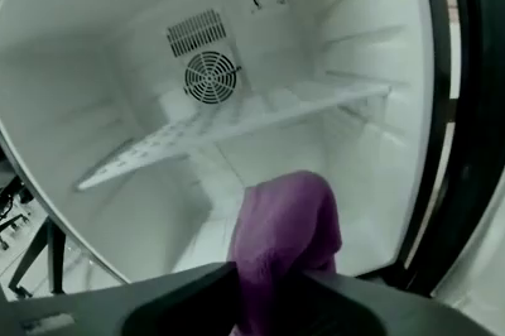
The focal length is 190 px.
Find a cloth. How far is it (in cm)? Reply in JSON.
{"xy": [282, 248], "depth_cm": 8.7}
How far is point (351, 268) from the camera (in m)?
0.21
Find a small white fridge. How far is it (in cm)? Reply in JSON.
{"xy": [105, 33], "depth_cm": 21.9}
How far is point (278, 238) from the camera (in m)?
0.09
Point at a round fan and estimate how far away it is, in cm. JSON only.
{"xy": [211, 77], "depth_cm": 27.8}
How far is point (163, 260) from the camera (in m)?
0.30
